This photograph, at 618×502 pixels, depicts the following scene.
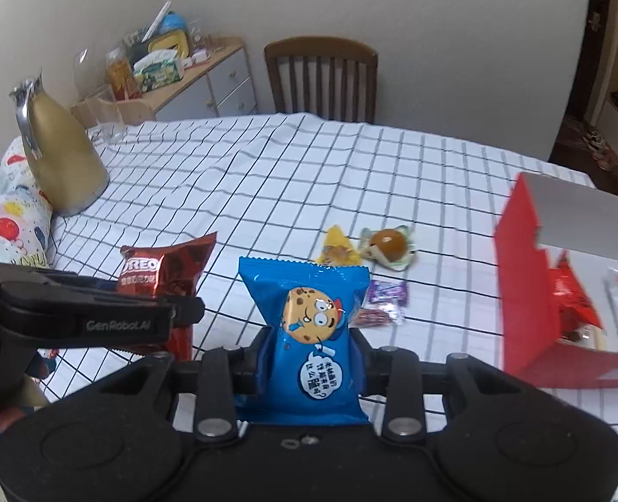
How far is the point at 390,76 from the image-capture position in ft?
3.35

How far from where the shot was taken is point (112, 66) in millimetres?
627

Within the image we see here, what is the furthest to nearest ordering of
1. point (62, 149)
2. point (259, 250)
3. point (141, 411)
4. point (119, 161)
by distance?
point (119, 161)
point (62, 149)
point (259, 250)
point (141, 411)

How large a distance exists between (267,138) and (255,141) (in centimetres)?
2.3

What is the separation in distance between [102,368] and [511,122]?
4.526ft

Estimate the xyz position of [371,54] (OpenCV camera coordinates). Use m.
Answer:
(0.193, -0.611, 0.859)

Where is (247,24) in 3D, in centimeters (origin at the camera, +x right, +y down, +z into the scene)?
(-22.8, -84.2, 97.1)

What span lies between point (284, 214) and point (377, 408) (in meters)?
0.27

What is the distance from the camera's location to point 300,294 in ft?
0.40

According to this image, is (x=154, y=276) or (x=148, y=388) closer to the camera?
(x=148, y=388)

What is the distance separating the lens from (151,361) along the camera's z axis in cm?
8.1

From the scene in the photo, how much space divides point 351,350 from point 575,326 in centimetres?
24.3

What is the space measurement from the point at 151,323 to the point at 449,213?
385mm

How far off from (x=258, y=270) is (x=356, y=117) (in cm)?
110.6

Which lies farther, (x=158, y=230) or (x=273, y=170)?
(x=273, y=170)

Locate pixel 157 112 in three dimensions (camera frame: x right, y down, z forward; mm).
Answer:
(-382, -350, 698)

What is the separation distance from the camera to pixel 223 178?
1.613ft

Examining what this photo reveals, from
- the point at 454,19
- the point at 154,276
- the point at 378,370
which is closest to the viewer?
the point at 378,370

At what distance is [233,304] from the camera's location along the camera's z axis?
0.34 meters

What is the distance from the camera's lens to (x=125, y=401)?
59 millimetres

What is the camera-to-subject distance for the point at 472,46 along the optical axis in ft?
2.74

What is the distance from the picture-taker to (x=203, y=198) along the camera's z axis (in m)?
0.46

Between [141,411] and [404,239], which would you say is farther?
[404,239]
